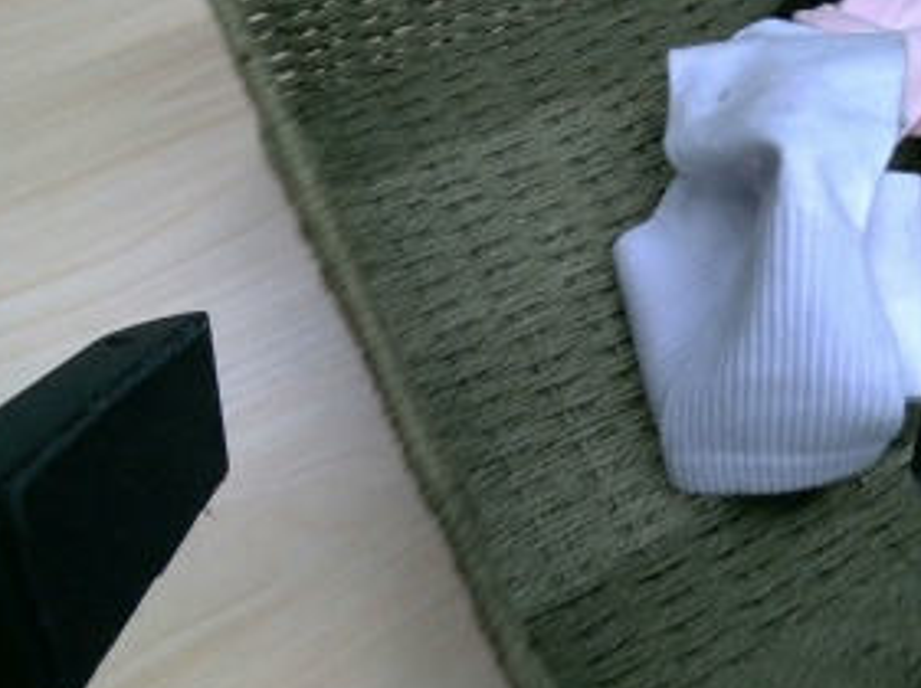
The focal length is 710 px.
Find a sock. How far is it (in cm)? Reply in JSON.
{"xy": [765, 342], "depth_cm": 20.9}
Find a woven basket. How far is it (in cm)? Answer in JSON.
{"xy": [457, 67], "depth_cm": 29.4}
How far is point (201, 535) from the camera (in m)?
0.242
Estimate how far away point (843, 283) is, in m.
0.202
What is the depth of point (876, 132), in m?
0.220
